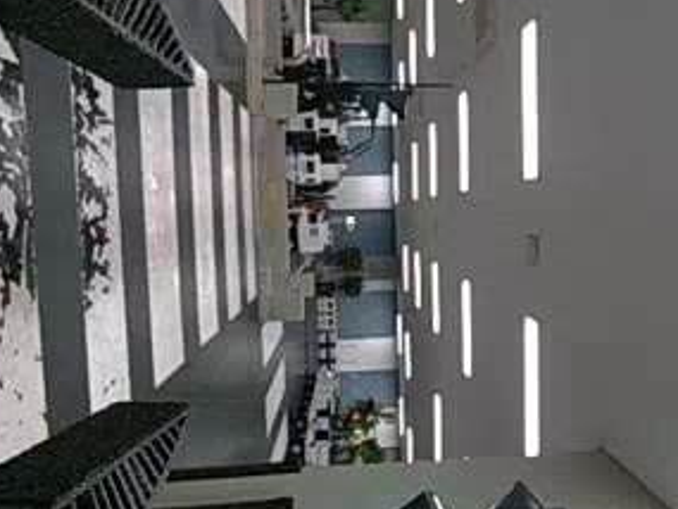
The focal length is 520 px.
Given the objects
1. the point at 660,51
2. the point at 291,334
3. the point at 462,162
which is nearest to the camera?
the point at 660,51

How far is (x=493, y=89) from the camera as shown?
5250 mm

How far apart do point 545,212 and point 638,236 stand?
1.333 meters

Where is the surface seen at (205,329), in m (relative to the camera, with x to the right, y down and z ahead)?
(-1.073, 0.613, 4.352)

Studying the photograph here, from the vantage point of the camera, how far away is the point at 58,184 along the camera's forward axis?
88.71 inches

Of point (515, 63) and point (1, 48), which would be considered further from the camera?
point (515, 63)

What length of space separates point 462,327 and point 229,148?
3975 mm

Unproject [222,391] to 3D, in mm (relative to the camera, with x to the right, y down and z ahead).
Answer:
(-1057, 1261, 4896)

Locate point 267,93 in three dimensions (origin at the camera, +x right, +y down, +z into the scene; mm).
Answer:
(-907, -2084, 6763)

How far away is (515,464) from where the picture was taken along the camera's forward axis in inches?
117.70

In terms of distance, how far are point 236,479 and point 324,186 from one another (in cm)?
923.9

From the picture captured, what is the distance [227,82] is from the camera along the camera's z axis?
211.11 inches

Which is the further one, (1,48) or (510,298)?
(510,298)

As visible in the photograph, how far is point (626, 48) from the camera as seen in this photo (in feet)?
8.618

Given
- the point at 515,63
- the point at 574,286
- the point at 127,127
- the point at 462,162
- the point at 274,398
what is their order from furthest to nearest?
the point at 274,398
the point at 462,162
the point at 515,63
the point at 574,286
the point at 127,127

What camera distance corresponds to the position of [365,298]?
16573 mm

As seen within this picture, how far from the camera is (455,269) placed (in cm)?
762.1

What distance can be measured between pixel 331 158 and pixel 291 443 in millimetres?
5657

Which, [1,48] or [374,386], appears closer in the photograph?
[1,48]

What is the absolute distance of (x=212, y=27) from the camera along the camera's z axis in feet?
15.907

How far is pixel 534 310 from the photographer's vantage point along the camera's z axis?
4.231 metres

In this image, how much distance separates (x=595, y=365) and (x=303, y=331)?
10.070m

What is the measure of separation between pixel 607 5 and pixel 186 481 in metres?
3.551
